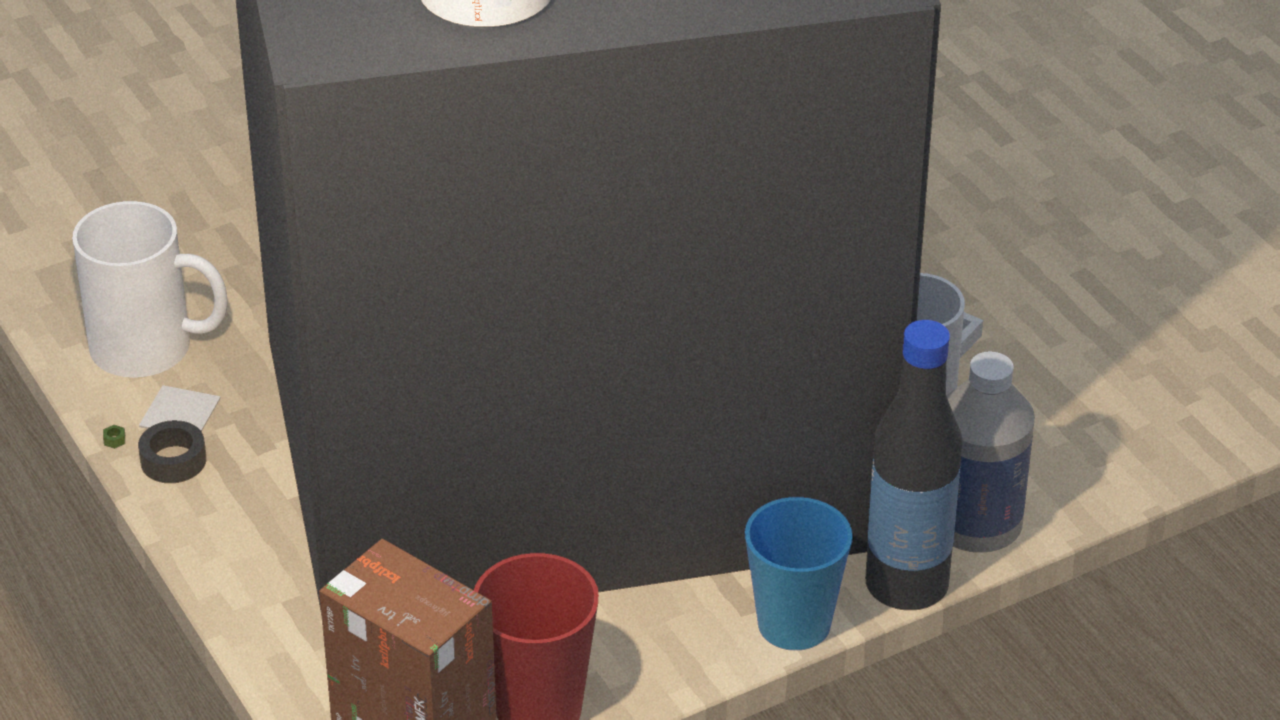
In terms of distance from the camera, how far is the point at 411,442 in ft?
6.942

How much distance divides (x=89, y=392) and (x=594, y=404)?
1.570ft

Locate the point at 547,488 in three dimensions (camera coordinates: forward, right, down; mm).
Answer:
(2170, -64, 88)

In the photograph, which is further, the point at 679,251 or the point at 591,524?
the point at 591,524

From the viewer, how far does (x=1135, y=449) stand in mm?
2361

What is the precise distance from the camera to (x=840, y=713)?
10.963 ft

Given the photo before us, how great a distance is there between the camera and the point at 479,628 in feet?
6.669

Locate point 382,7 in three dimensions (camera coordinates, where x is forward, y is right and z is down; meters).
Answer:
(1.973, -0.161, -0.220)

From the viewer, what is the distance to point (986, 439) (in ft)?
7.247

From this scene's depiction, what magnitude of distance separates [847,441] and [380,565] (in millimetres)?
355

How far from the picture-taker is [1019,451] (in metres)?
2.223

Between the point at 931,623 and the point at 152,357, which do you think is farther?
the point at 152,357

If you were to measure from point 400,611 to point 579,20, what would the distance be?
394mm

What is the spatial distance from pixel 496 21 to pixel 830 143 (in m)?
0.235

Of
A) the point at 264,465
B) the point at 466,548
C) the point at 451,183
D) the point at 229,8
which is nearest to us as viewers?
the point at 451,183

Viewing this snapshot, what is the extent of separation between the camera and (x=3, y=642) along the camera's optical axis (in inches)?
134.55

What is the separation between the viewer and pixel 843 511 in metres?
2.245
